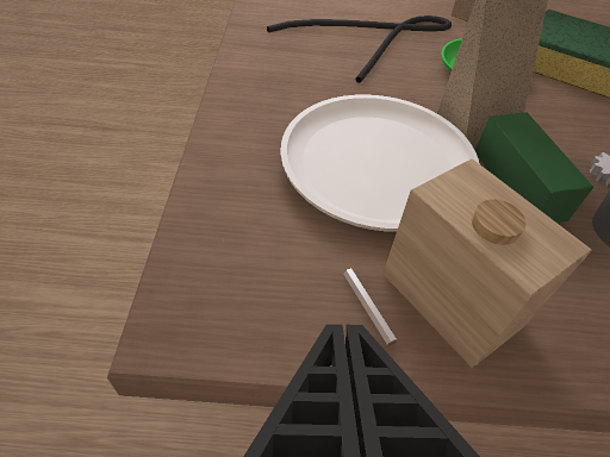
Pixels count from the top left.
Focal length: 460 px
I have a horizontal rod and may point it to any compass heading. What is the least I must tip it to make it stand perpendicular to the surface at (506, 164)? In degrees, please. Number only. 0
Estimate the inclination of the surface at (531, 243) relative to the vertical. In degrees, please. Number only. 90
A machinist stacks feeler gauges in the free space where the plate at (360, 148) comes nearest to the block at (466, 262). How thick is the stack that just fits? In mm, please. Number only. 6
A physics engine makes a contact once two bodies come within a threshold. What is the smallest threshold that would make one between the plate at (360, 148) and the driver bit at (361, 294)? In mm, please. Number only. 31
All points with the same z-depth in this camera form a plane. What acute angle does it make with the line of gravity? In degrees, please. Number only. 50
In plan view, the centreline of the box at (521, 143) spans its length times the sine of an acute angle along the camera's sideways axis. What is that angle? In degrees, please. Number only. 18
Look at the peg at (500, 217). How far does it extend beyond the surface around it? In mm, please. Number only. 6
